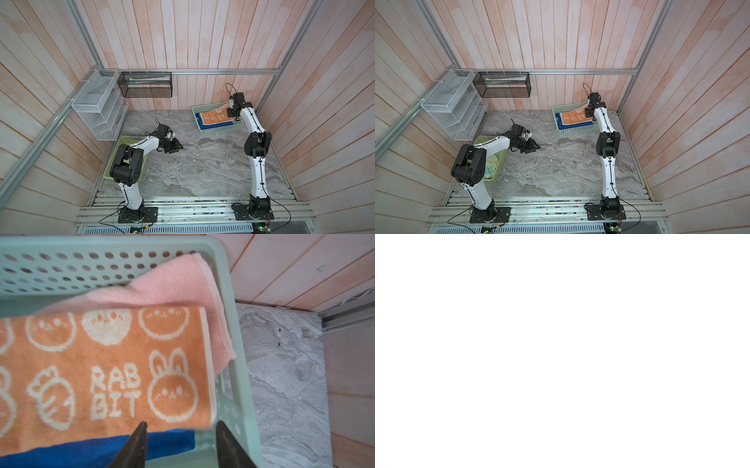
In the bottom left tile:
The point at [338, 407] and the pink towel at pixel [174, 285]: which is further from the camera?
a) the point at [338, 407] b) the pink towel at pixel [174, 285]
a
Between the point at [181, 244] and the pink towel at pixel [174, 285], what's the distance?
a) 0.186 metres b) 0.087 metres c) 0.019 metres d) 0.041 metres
d
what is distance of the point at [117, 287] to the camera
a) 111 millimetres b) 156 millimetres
b
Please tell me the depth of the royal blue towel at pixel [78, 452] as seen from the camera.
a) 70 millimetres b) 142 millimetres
b
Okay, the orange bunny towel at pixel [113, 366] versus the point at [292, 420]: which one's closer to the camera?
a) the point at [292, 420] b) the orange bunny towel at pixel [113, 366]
b
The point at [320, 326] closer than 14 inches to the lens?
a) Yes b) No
a
